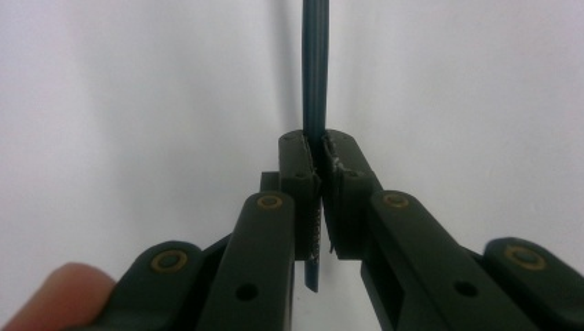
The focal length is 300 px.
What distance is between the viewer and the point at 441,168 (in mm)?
130

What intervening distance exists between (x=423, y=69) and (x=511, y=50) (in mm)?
40

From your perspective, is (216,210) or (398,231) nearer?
(398,231)

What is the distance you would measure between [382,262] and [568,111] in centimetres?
12.5

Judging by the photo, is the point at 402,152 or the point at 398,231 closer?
the point at 398,231

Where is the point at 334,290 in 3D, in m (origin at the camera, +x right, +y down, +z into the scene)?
(0.019, 0.055, 0.132)

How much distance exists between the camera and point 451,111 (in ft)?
0.423

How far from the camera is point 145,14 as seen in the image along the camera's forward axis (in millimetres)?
123

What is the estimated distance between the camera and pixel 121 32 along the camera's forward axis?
12.4 centimetres

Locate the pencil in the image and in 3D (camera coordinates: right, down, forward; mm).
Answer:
[316, 68], at (8, -32, 98)

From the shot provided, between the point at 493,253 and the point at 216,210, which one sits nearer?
the point at 493,253

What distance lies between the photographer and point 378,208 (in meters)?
0.072

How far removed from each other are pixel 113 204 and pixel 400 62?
13.7cm

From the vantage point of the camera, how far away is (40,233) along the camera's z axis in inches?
5.00

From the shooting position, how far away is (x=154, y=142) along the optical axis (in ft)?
0.415

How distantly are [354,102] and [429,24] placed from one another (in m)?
0.046

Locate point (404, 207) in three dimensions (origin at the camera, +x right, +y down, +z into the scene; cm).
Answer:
(2.8, 1.0, 7.3)

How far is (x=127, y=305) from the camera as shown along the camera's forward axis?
0.163 feet
